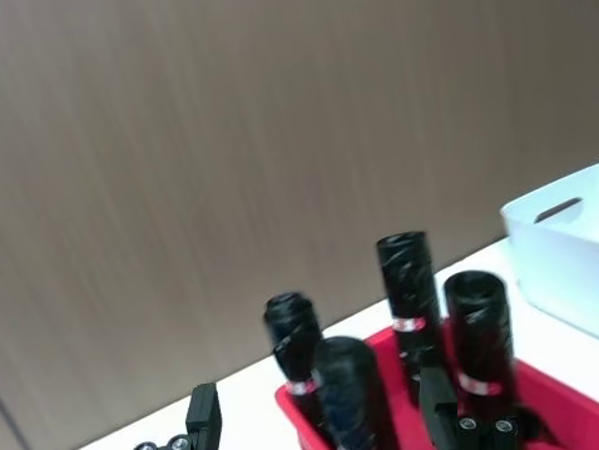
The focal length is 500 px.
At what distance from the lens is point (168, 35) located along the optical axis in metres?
0.490

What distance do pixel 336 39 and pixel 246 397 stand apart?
0.419 m

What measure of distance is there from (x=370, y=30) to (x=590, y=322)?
15.62 inches

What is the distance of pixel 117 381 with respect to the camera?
1.773 ft

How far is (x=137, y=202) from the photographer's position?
1.678 feet

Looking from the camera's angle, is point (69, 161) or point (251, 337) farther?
point (251, 337)

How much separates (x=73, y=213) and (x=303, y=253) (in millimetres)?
262

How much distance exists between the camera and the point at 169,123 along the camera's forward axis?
0.509 m

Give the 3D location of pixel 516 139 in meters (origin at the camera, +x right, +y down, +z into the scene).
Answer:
(0.311, -0.122, 0.705)

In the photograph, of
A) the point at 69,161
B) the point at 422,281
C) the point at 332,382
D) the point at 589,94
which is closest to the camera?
the point at 332,382

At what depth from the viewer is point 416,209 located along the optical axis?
662 mm

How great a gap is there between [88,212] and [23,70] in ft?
0.465

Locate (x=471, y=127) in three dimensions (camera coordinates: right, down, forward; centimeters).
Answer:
(23.3, -13.2, 66.8)

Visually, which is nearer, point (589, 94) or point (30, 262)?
point (30, 262)

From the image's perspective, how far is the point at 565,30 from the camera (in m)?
0.696

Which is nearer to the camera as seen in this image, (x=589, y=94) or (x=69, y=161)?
(x=69, y=161)

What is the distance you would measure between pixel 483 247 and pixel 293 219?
12.28 inches

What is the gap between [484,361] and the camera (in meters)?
0.329

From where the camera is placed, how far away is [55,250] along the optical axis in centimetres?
48.8

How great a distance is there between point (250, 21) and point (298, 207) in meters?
0.211

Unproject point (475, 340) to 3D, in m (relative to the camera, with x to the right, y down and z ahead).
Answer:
(0.115, 0.076, 0.322)

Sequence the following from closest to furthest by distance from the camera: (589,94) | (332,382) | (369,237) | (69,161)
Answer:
(332,382) → (69,161) → (369,237) → (589,94)

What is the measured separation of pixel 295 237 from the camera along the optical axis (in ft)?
1.954
